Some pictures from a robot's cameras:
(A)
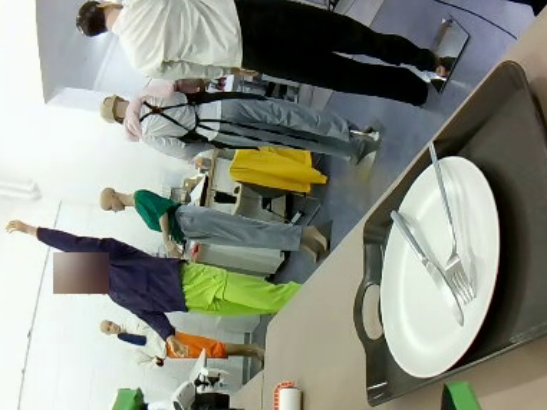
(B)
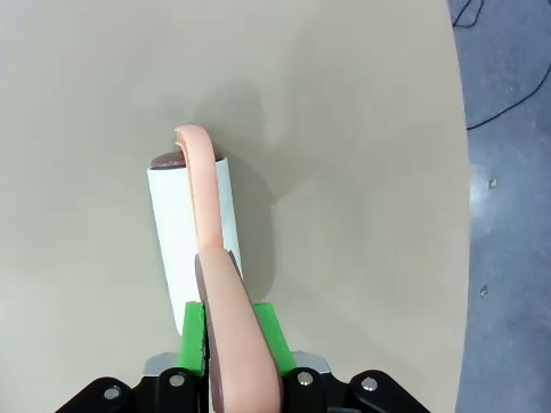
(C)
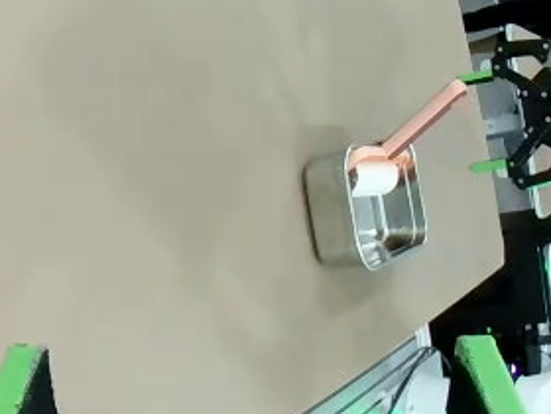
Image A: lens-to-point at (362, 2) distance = 11.7ft.
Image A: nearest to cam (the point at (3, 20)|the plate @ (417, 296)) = The plate @ (417, 296).
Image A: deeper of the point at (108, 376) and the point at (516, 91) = The point at (108, 376).
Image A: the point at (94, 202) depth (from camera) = 17.6ft.
